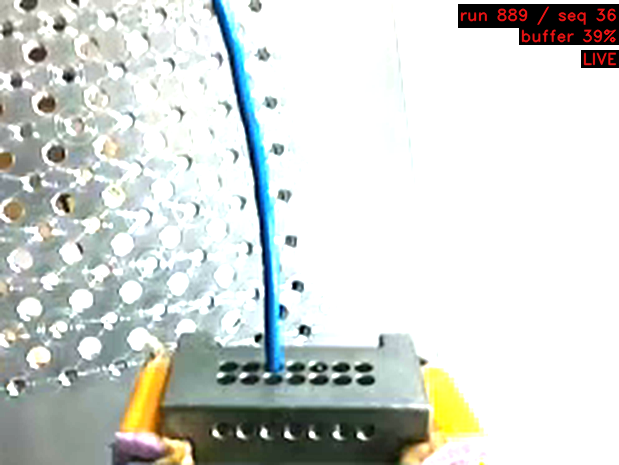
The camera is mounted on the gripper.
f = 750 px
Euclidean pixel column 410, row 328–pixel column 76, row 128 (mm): 167
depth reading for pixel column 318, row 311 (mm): 326
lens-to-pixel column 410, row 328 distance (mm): 338
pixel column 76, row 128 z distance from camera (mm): 303
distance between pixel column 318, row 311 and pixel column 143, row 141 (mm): 103
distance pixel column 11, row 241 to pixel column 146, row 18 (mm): 104
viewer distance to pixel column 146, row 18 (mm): 308
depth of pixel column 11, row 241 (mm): 296
